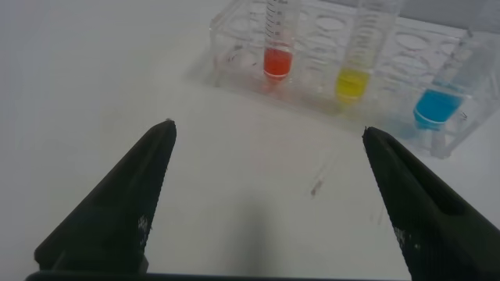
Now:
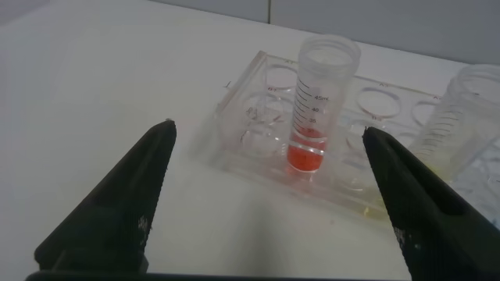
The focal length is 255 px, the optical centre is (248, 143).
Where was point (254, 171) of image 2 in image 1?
[240, 85]
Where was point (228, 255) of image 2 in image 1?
[218, 135]
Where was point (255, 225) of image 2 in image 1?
[239, 118]
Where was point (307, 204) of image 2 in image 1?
[279, 105]
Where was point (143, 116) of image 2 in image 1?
[150, 51]
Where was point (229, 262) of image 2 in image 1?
[219, 139]
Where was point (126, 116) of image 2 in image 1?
[136, 51]
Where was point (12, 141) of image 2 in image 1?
[42, 67]
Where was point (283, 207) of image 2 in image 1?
[261, 107]
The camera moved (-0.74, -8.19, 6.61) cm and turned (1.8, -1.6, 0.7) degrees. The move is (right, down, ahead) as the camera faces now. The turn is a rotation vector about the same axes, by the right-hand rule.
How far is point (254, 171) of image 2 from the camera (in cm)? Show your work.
In image 1: (240, 85)
Lens distortion: small
Corrected for the turn = (240, 85) rotated by (-1.8, 1.6, -0.7) degrees = (246, 93)
Disparity in y = 93 - 171 = -78 px
Pixels from centre = 93 - 143 = -50 px
Depth = (focal length · move down - pixels from centre · move ahead) / disparity = (255 · (-8.19) - (-50) · 6.61) / (-78) = (-2088.45 - (-330.5)) / (-78) = -1757.95 / (-78) = 22.5 cm
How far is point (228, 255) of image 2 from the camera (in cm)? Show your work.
In image 1: (218, 135)
Lens distortion: small
Corrected for the turn = (218, 135) rotated by (-1.8, 1.6, -0.7) degrees = (225, 143)
Disparity in y = 143 - 255 = -112 px
Pixels from centre = 143 - 143 = 0 px
Depth = (focal length · move down - pixels from centre · move ahead) / disparity = (255 · (-8.19) - 0 · 6.61) / (-112) = (-2088.45 - 0) / (-112) = -2088.45 / (-112) = 18.6 cm
